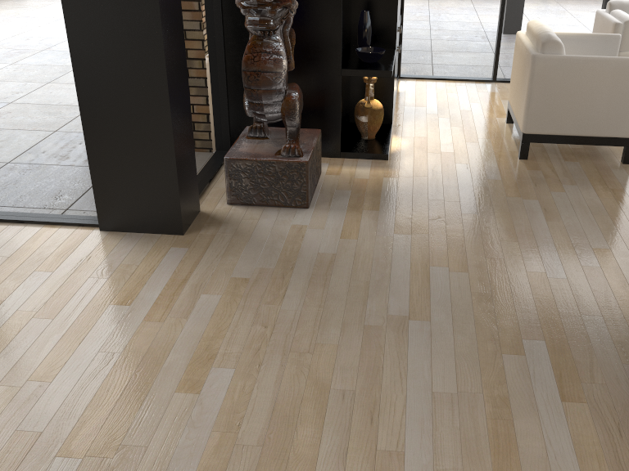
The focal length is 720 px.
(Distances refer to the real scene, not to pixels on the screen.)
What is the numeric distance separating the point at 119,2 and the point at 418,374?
2.30 metres

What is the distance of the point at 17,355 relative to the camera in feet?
10.0

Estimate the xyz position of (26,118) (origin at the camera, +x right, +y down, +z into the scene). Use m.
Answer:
(-1.56, -0.63, 4.08)

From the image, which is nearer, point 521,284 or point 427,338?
point 427,338

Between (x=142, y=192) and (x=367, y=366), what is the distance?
1.78 m

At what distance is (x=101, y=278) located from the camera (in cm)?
367

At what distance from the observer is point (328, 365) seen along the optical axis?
2.97 m

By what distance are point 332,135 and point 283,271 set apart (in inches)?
71.3

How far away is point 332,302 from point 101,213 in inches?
60.1

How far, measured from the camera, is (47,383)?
288 cm

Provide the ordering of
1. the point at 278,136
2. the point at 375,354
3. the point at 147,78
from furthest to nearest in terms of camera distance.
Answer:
the point at 278,136 → the point at 147,78 → the point at 375,354

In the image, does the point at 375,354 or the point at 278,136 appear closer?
the point at 375,354

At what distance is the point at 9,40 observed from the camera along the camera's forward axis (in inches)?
154

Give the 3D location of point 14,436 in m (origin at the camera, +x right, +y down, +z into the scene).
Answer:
(-1.07, 0.72, 2.59)

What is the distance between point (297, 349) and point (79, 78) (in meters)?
1.87

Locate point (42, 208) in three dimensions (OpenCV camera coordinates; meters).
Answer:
(-1.58, -0.15, 4.30)

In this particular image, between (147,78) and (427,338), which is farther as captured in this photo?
(147,78)

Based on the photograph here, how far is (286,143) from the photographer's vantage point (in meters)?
4.47

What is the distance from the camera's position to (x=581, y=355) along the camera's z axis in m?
3.02

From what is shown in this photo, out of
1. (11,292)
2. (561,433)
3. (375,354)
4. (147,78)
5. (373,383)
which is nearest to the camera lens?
(561,433)

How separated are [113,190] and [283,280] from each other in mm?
1147

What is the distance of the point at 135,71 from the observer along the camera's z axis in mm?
3777

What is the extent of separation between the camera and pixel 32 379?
9.53 ft
